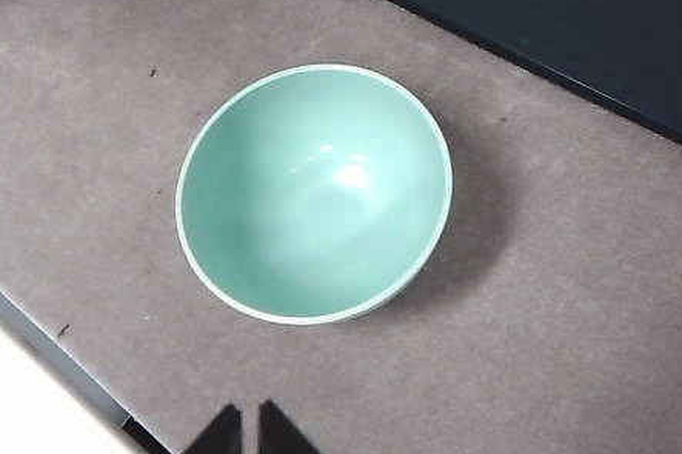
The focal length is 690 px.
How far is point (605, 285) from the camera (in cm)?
30.2
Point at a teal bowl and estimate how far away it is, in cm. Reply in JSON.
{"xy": [314, 193], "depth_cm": 35.4}
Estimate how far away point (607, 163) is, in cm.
31.8
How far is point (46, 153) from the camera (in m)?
0.42
